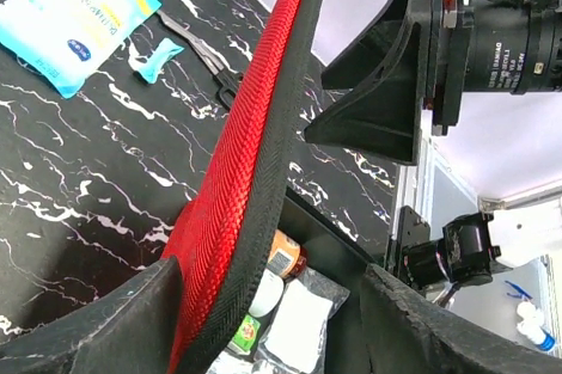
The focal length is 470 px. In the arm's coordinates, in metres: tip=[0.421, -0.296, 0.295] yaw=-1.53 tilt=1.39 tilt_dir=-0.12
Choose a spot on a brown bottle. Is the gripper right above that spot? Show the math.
Brown bottle: pixel (288, 258)
Where the gripper would land: (22, 364)
Offset right in the picture ≈ 0.212 m
Offset up in the picture ≈ 0.119 m
Picture right, in the arm's axes = (cos(yaw), sin(yaw)) = (cos(-1.53), sin(-1.53)) = (0.041, -0.999)
Picture up, in the arm's axes = (-sin(yaw), cos(yaw)) = (0.999, 0.041)
Move = offset right * picture right + offset up * picture up = 0.212 * (0.041, -0.999) + 0.119 * (0.999, 0.041) = (0.128, -0.207) m
Goal = tip + move = (0.421, -0.296) + (0.128, -0.207) = (0.549, -0.503) m
Distance to move = sqrt(0.128^2 + (-0.207)^2) = 0.243 m
Lined up (within 0.02 m)? 0.243 >= 0.02, so no
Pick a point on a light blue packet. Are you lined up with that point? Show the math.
Light blue packet: pixel (65, 22)
Where the gripper would land: (22, 364)
Offset right in the picture ≈ -0.036 m (measured in the arm's xy plane; from this camera angle, the point appears right of the landing spot)
Offset up in the picture ≈ 0.301 m
Picture right, in the arm's axes = (cos(yaw), sin(yaw)) = (cos(-1.53), sin(-1.53)) = (0.041, -0.999)
Picture up, in the arm's axes = (-sin(yaw), cos(yaw)) = (0.999, 0.041)
Move = offset right * picture right + offset up * picture up = -0.036 * (0.041, -0.999) + 0.301 * (0.999, 0.041) = (0.299, 0.048) m
Goal = tip + move = (0.421, -0.296) + (0.299, 0.048) = (0.720, -0.248) m
Distance to move = sqrt(0.299^2 + 0.048^2) = 0.303 m
Lined up (within 0.02 m)? 0.303 >= 0.02, so no
